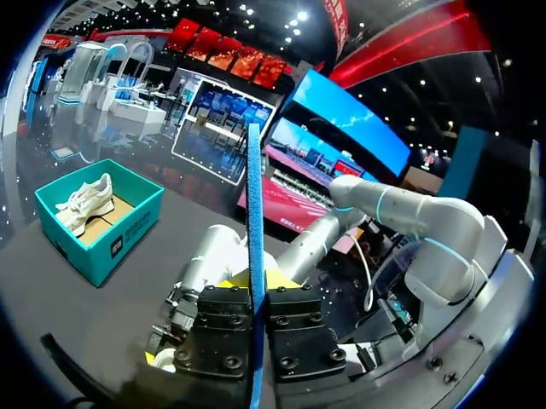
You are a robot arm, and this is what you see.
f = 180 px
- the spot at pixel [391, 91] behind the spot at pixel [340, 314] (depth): 2.2 meters.
